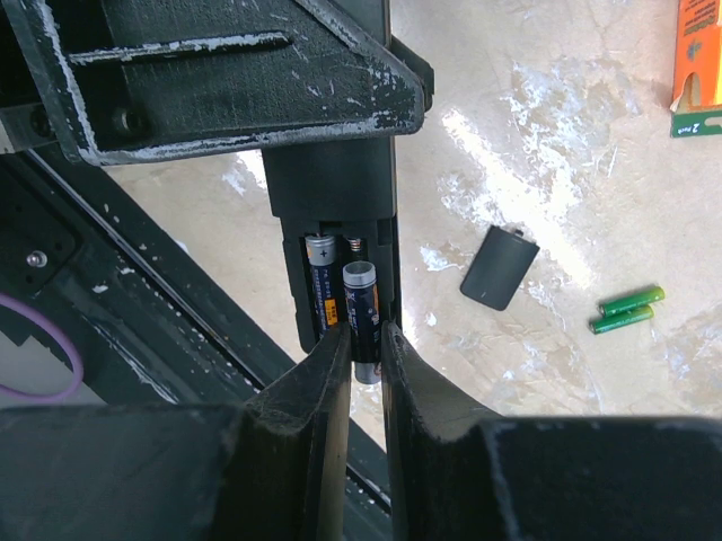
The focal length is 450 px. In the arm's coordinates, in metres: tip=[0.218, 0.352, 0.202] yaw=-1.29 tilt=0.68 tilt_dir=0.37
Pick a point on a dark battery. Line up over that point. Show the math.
Dark battery: pixel (359, 273)
Going straight down, the gripper lands at: (365, 330)
Gap right in the image ~ -0.001 m
Gap up in the image ~ 0.022 m
Image right, in the arm's axes = (cos(yaw), sin(yaw)) = (cos(-1.29), sin(-1.29)) = (0.277, -0.961)
Image up, in the arm's axes = (-sin(yaw), cos(yaw)) = (0.961, 0.277)
Move = gap right * image right + gap up * image up = -0.001 * (0.277, -0.961) + 0.022 * (0.961, 0.277) = (0.021, 0.007) m
Target = tip + move = (0.218, 0.352) + (0.021, 0.007) = (0.239, 0.359) m
Distance to move = sqrt(0.021**2 + 0.007**2) = 0.022 m
Lined up already (within 0.02 m)? 0.022 >= 0.02, so no
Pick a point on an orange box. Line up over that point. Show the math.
Orange box: pixel (697, 64)
Going straight down, the gripper lands at: (365, 330)
Gap right in the image ~ 0.186 m
Gap up in the image ~ 0.120 m
Image right, in the arm's axes = (cos(yaw), sin(yaw)) = (cos(-1.29), sin(-1.29)) = (0.277, -0.961)
Image up, in the arm's axes = (-sin(yaw), cos(yaw)) = (0.961, 0.277)
Move = gap right * image right + gap up * image up = 0.186 * (0.277, -0.961) + 0.120 * (0.961, 0.277) = (0.167, -0.146) m
Target = tip + move = (0.218, 0.352) + (0.167, -0.146) = (0.385, 0.206) m
Distance to move = sqrt(0.167**2 + (-0.146)**2) = 0.222 m
Lined up already (within 0.02 m)? 0.222 >= 0.02, so no
